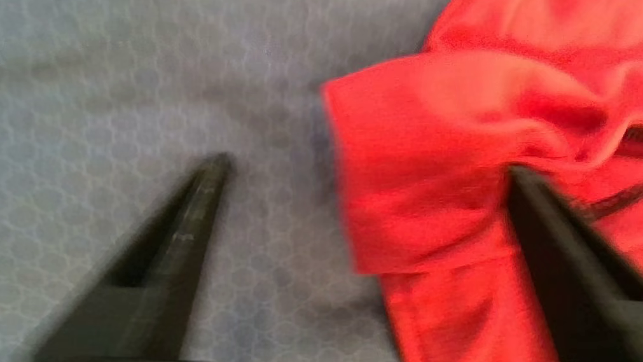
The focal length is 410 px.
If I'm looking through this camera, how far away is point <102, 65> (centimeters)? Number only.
12.0
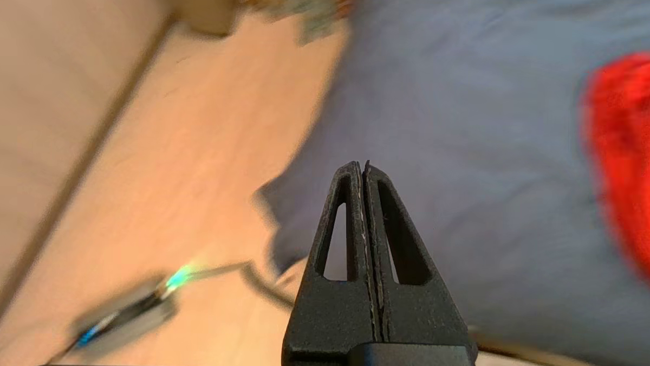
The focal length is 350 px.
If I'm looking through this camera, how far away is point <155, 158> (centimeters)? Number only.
112.1
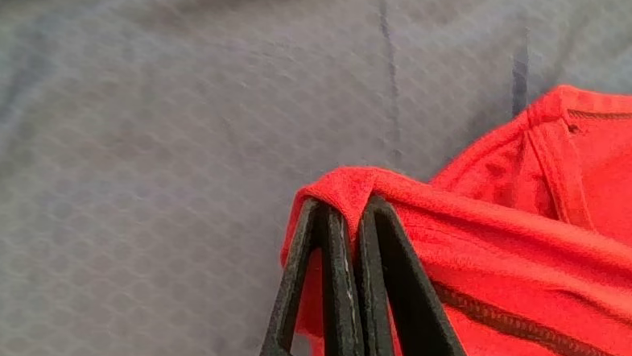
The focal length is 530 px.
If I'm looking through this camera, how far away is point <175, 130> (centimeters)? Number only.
19.1
